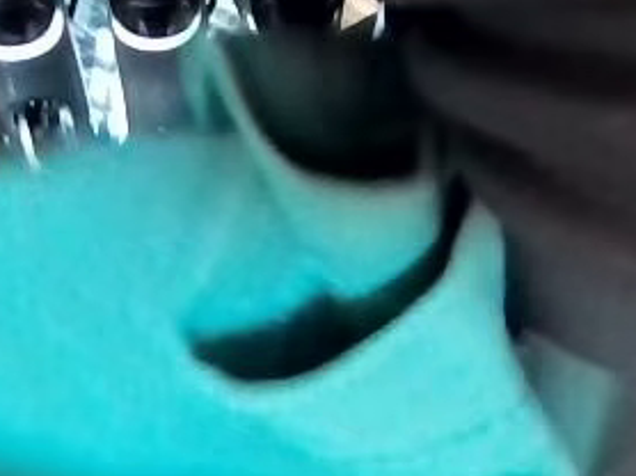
Looking through the camera, point (426, 10) is about 8.1 centimetres away.
Looking through the camera, point (408, 51) is about 8.1 centimetres away.
Looking through the camera, point (394, 26) is about 8.3 centimetres away.
Looking through the camera, point (593, 168) is about 7.6 centimetres away.
Looking through the camera, point (627, 232) is about 8.1 centimetres away.
Looking through the camera, point (495, 97) is about 7.5 centimetres away.
